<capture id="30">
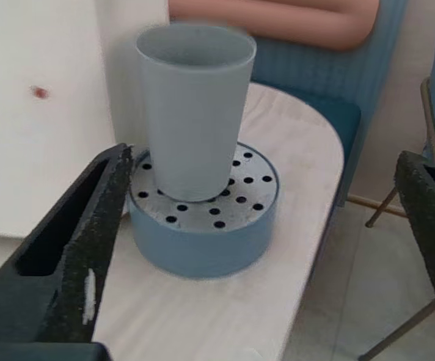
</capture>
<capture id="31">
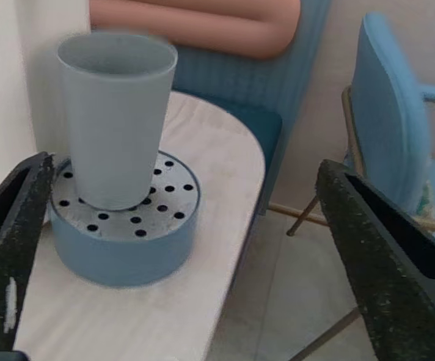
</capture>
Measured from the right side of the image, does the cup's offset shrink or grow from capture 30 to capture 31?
Grow.
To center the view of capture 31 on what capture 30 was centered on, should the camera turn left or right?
Left.
